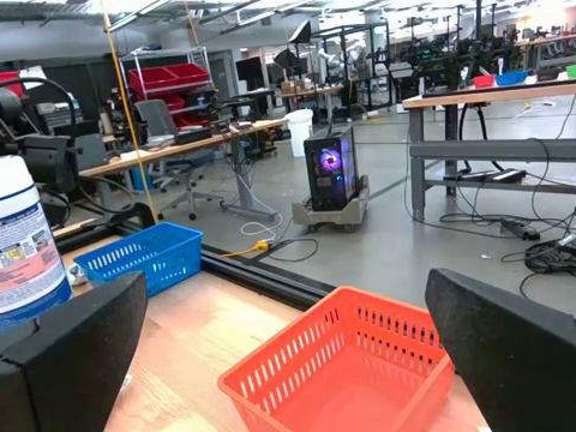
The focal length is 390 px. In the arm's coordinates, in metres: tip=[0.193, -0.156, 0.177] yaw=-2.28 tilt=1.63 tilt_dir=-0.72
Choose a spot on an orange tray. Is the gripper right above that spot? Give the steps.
Orange tray: at (351, 372)
Spot straight below the gripper: below the image
Offset right in the image ≈ 0.047 m
Offset up in the image ≈ 0.179 m
Image right, in the arm's axes = (cos(yaw), sin(yaw)) = (cos(-2.28), sin(-2.28)) = (-0.651, -0.759)
Image up, in the arm's axes = (-sin(yaw), cos(yaw)) = (0.759, -0.651)
Move = offset right × image right + offset up × image up = 0.047 × (-0.651, -0.759) + 0.179 × (0.759, -0.651) = (0.105, -0.152) m
New position = tip + move = (0.193, -0.156) + (0.105, -0.152) = (0.298, -0.308) m
Length of the move = √(0.105² + (-0.152)²) = 0.185 m
Lined up (within 0.02 m)? 0.185 ≥ 0.02, so no
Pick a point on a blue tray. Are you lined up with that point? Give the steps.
Blue tray: at (159, 258)
Spot straight below the gripper: below the image
Offset right in the image ≈ -0.150 m
Offset up in the image ≈ 0.372 m
Image right, in the arm's axes = (cos(yaw), sin(yaw)) = (cos(-2.28), sin(-2.28)) = (-0.651, -0.759)
Image up, in the arm's axes = (-sin(yaw), cos(yaw)) = (0.759, -0.651)
Move = offset right × image right + offset up × image up = -0.150 × (-0.651, -0.759) + 0.372 × (0.759, -0.651) = (0.380, -0.128) m
New position = tip + move = (0.193, -0.156) + (0.380, -0.128) = (0.573, -0.284) m
Length of the move = √(0.380² + (-0.128)²) = 0.401 m
Lined up (within 0.02 m)? 0.401 ≥ 0.02, so no
